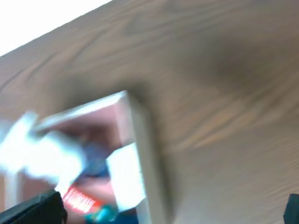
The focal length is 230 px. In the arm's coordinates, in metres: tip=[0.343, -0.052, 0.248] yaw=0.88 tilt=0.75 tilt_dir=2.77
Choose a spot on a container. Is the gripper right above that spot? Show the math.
Container: pixel (146, 163)
Going straight down, the gripper lands at: (220, 198)
Error right in the image: about -0.094 m
Error up in the image: about 0.046 m
Image right, in the arm's axes = (cos(yaw), sin(yaw)) = (cos(0.88), sin(0.88)) = (0.637, 0.771)
Image up, in the arm's axes = (-sin(yaw), cos(yaw)) = (-0.771, 0.637)
Move = error right * image right + error up * image up = -0.094 * (0.637, 0.771) + 0.046 * (-0.771, 0.637) = (-0.095, -0.043) m
New position = tip + move = (0.343, -0.052) + (-0.095, -0.043) = (0.248, -0.095) m
Length of the move = sqrt((-0.095)^2 + (-0.043)^2) = 0.104 m
Lined up (within 0.02 m)? 0.104 >= 0.02, so no
